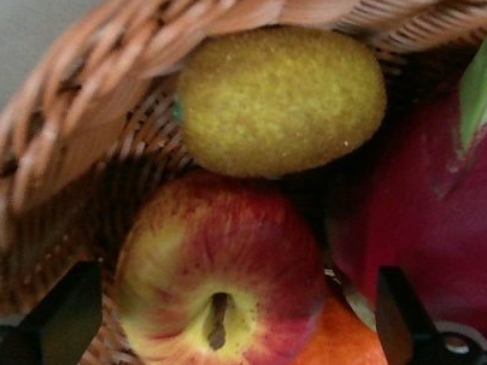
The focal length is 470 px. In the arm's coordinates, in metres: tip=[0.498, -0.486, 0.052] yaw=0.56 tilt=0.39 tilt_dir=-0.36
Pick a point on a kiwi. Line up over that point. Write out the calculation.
Kiwi: pixel (282, 98)
Where the gripper would land: (239, 292)
Error right in the image ~ 0.013 m
Error up in the image ~ 0.076 m
Image right, in the arm's axes = (cos(yaw), sin(yaw)) = (cos(0.56), sin(0.56)) = (0.847, 0.531)
Image up, in the arm's axes = (-sin(yaw), cos(yaw)) = (-0.531, 0.847)
Move = error right * image right + error up * image up = 0.013 * (0.847, 0.531) + 0.076 * (-0.531, 0.847) = (-0.029, 0.071) m
New position = tip + move = (0.498, -0.486) + (-0.029, 0.071) = (0.469, -0.415) m
Length of the move = sqrt((-0.029)**2 + 0.071**2) = 0.077 m
Lined up to begin with (within 0.02 m)? 0.077 >= 0.02, so no
